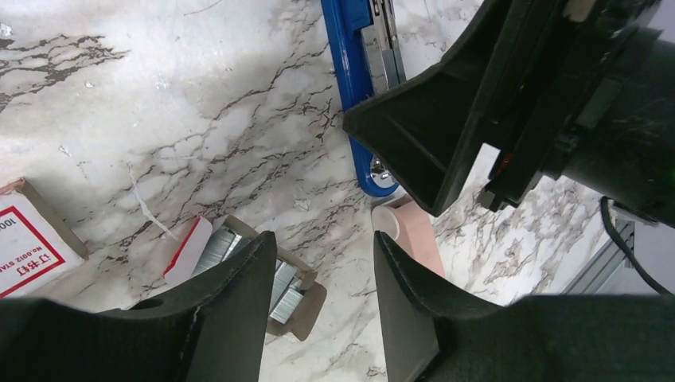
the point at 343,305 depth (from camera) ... 0.24 meters
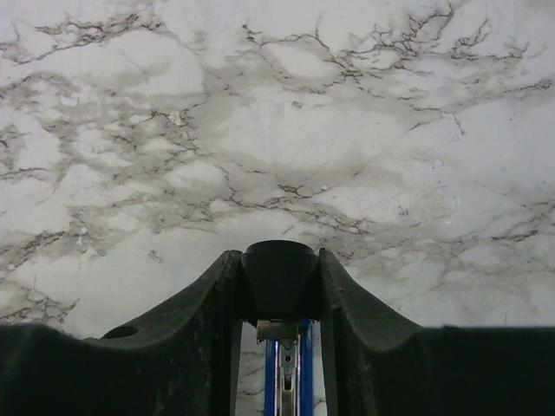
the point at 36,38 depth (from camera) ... 0.30 meters
